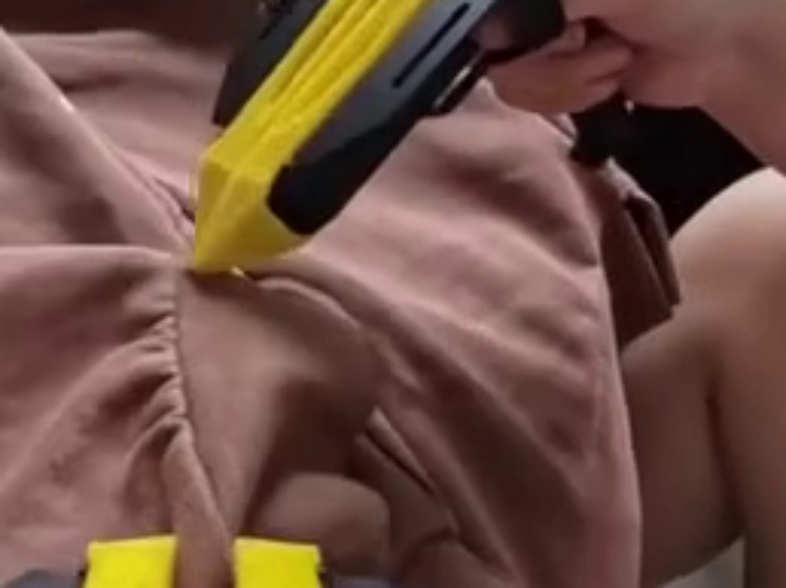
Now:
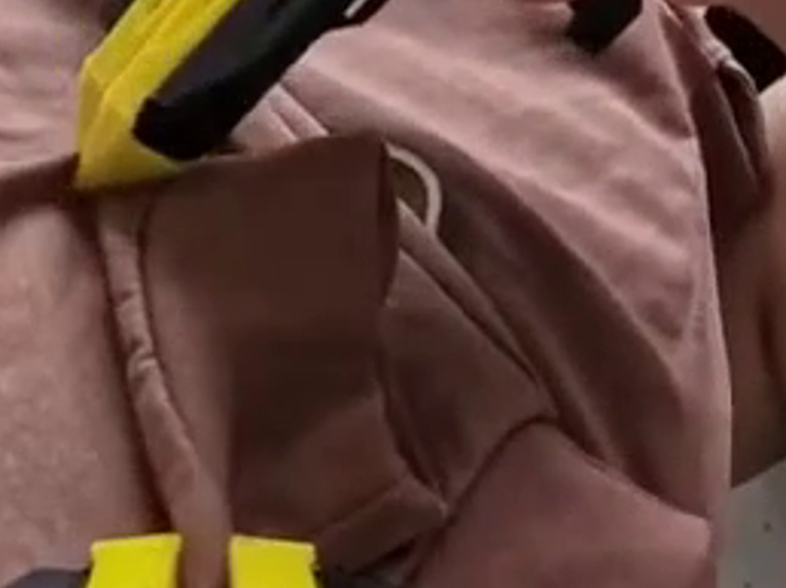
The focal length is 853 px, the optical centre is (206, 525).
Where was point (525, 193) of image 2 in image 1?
[429, 326]
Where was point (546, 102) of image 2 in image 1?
[457, 238]
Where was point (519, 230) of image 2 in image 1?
[422, 361]
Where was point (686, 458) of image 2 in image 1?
[590, 564]
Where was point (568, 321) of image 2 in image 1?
[471, 442]
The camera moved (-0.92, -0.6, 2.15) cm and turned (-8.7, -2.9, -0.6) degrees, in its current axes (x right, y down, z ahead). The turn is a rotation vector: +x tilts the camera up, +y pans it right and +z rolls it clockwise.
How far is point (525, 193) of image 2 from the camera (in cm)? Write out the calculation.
Same point in image 1: (429, 326)
Lens distortion: too large to triangulate
Depth ≈ 28.2 cm
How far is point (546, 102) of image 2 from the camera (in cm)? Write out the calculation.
Same point in image 1: (457, 238)
Lens distortion: too large to triangulate
Depth ≈ 30.8 cm
